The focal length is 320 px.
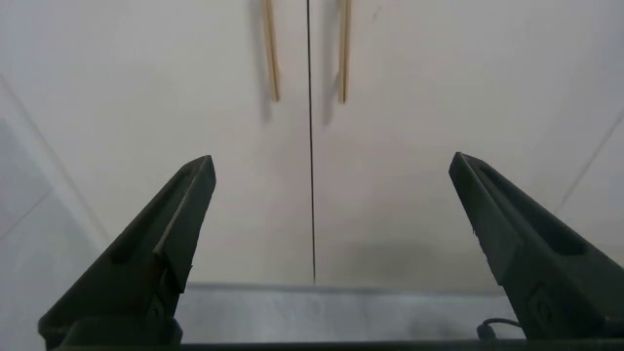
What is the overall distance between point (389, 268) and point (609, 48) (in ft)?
1.64

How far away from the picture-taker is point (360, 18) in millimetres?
353

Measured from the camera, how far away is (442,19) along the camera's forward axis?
0.35m

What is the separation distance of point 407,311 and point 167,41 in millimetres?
767

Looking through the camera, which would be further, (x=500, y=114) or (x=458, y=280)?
(x=458, y=280)

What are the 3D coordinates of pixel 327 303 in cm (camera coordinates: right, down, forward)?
(4.0, 32.0, 81.6)

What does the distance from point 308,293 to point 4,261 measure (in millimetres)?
612

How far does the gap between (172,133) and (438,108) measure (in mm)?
373

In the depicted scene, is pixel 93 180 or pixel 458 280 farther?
pixel 458 280

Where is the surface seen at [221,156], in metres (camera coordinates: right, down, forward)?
(-0.136, -0.035, 0.483)

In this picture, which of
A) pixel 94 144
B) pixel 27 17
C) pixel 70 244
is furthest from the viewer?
pixel 70 244

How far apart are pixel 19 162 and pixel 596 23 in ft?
2.57

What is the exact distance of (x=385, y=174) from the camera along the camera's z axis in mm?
502

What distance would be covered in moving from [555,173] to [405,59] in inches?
12.58

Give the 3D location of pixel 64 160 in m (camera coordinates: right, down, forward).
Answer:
(-0.384, -0.030, 0.487)

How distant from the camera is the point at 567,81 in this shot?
396 millimetres

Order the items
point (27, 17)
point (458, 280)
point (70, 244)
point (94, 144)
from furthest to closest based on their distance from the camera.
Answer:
1. point (458, 280)
2. point (70, 244)
3. point (94, 144)
4. point (27, 17)

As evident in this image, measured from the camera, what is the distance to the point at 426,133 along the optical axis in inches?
17.75

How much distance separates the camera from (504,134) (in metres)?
0.45

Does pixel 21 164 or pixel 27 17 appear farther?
pixel 21 164

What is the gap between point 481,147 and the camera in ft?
1.52

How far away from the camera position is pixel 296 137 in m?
0.46

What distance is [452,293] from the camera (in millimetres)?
822
